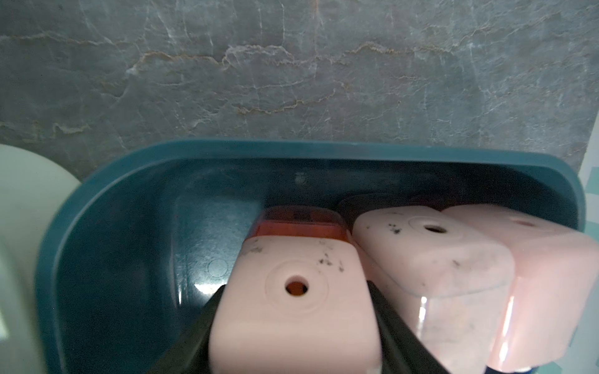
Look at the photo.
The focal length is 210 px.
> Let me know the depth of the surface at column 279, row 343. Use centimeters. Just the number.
5.4
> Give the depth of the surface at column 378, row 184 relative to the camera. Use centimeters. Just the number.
15.4
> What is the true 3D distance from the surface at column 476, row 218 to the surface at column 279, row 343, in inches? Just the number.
4.8
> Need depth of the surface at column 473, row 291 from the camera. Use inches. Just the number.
3.2
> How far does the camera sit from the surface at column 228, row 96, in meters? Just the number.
0.123
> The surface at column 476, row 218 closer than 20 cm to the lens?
yes
